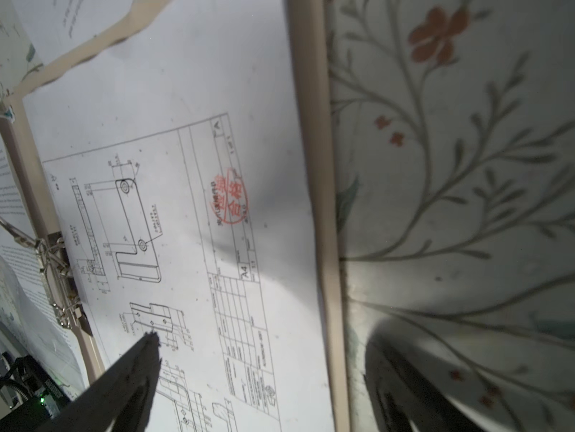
The estimated depth of pixel [407, 381] from the camera is 7.7 cm.
The camera sees pixel [310, 287] at a depth of 10.1 cm.
Along the camera's viewing axis, pixel [88, 383] is 25.3 cm out.
Seen from the camera, of pixel [37, 210] and pixel [496, 379] the further one is pixel [37, 210].
Relative to the camera, pixel [40, 291] is deeper than pixel [218, 14] by 17.4 cm.
Measured point to point, pixel [37, 210] and pixel [40, 291] are 12.5 cm apart.
Measured point to point, pixel [407, 381] and pixel [310, 287] are 4.0 cm apart.
